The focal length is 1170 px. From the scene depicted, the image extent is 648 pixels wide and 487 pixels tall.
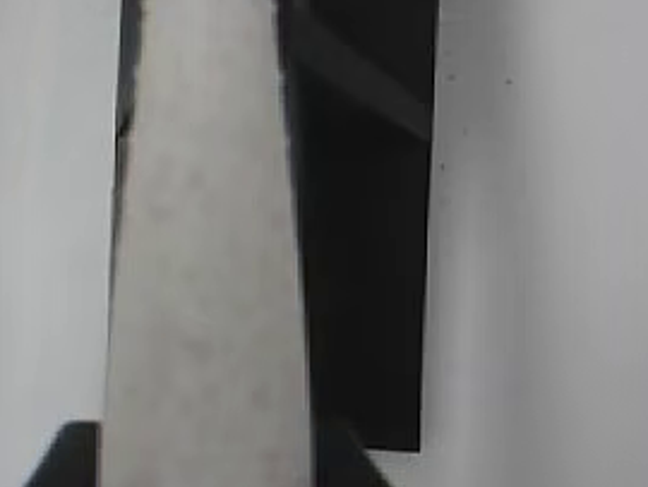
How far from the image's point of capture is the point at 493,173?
290 mm

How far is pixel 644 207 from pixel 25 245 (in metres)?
0.151

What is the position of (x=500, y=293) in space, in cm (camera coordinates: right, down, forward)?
(4.2, 1.2, 28.9)

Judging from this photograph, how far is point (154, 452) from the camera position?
92 mm

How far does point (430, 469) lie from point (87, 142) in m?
0.117

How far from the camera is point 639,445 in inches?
11.36

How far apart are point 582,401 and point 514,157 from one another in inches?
2.40

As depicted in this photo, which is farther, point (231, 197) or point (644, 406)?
point (644, 406)

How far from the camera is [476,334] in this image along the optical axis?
28.9 centimetres

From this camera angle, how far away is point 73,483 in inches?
3.92

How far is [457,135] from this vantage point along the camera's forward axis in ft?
0.951

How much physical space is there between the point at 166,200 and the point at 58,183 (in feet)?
0.645

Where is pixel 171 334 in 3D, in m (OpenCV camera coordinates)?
(-0.013, 0.007, 0.096)

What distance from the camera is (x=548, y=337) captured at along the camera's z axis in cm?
28.9

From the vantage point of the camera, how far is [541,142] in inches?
11.40

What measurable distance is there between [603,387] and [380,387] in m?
0.053

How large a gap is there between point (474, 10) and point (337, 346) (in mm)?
87

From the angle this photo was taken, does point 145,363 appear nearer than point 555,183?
Yes

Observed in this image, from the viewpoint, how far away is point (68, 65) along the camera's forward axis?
291 millimetres

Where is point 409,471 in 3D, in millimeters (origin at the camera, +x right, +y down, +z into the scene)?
(21, 56, 290)
